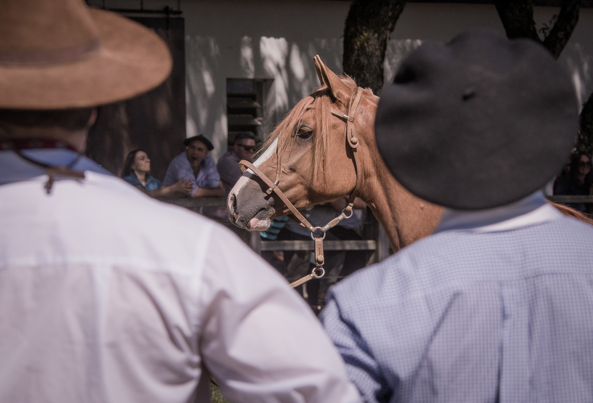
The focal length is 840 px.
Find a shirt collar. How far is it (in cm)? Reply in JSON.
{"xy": [500, 216], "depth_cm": 123.9}
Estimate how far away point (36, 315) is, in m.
1.15
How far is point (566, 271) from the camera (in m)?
1.21
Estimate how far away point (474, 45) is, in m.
1.25
